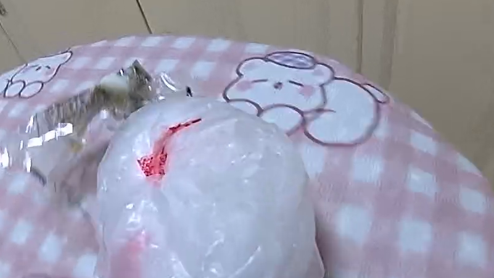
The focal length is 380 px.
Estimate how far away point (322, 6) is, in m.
0.677
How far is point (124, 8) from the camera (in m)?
1.165
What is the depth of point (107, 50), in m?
0.245
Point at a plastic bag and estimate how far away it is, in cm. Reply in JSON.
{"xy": [205, 239], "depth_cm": 9.2}
